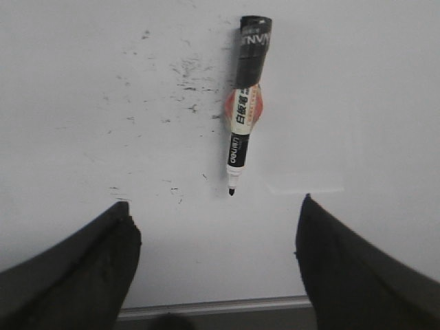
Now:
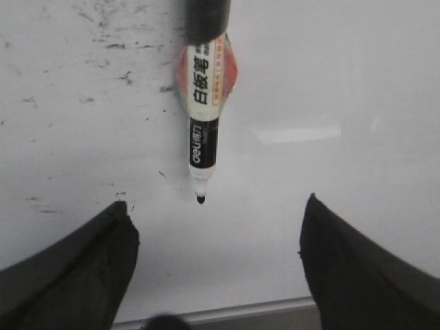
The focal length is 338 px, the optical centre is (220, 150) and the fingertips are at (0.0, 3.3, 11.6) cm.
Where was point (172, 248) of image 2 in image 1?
[203, 237]
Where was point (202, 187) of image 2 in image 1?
[234, 182]
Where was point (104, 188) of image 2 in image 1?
[163, 183]
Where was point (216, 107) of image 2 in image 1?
[249, 126]
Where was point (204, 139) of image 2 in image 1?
[239, 146]
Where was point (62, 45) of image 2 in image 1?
[158, 86]
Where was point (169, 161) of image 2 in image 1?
[211, 167]
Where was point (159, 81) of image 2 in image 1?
[213, 111]
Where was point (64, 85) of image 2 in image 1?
[154, 110]
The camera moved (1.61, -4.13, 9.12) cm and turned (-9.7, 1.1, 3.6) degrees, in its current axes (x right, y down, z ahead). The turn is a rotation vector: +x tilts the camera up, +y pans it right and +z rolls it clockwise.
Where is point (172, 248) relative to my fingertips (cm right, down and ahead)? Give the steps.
Same point in image 1: (203, 237)
Lens distortion: small
With the camera's turn undone = (203, 237) rotated by (9.7, -1.1, -3.6) degrees = (201, 179)
Disparity in y = 179 − 248 = -69 px
Pixels from centre = 179 − 150 = 29 px
Depth = (focal length × move down − pixels from centre × move ahead) ÷ disparity = (338 × (-4.13) − 29 × 9.12) ÷ (-69) = (-1395.94 − 264.48) ÷ (-69) = -1660.42 ÷ (-69) = 24.1 cm
Right of the camera = (x − centre x) × depth ÷ focal length = (172 − 220) × 24.1 ÷ 338 = -3.4 cm
Down from the camera = (y − centre y) × depth ÷ focal length = (248 − 150) × 24.1 ÷ 338 = 7.0 cm
Offset = (right, down, depth) − fingertips = (-3.4, 7.0, 24.1) − (0.0, 3.3, 11.6) = (-3.4, 3.7, 12.5) cm
Between the fingers? no
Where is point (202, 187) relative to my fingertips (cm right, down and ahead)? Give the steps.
Same point in image 1: (234, 182)
Lens distortion: small
With the camera's turn undone = (234, 182) rotated by (9.7, -1.1, -3.6) degrees = (228, 124)
Disparity in y = 124 − 187 = -63 px
Pixels from centre = 124 − 150 = -26 px
Depth = (focal length × move down − pixels from centre × move ahead) ÷ disparity = (338 × (-4.13) − (-26) × 9.12) ÷ (-63) = (-1395.94 − (-237.12)) ÷ (-63) = -1158.82 ÷ (-63) = 18.4 cm
Right of the camera = (x − centre x) × depth ÷ focal length = (202 − 220) × 18.4 ÷ 338 = -1.0 cm
Down from the camera = (y − centre y) × depth ÷ focal length = (187 − 150) × 18.4 ÷ 338 = 2.0 cm
Offset = (right, down, depth) − fingertips = (-1.0, 2.0, 18.4) − (0.0, 3.3, 11.6) = (-1.0, -1.3, 6.8) cm
Between the fingers? no
